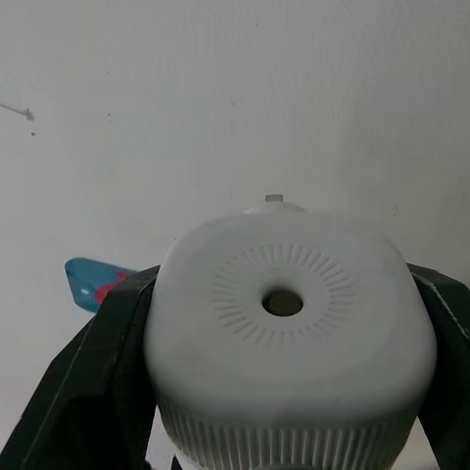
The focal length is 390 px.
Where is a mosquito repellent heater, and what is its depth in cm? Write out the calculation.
Position in the image: (291, 340)
Opposite edges: (146, 332), (433, 332)
Span in pixels = 433 - 146 = 287 px
True span ≈ 5.3 cm
Distance = focal length × true span / span in pixels = 390 × 5.3 / 287 = 7.2 cm
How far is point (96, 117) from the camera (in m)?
0.19
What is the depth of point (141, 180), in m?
0.22
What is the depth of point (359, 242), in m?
0.08
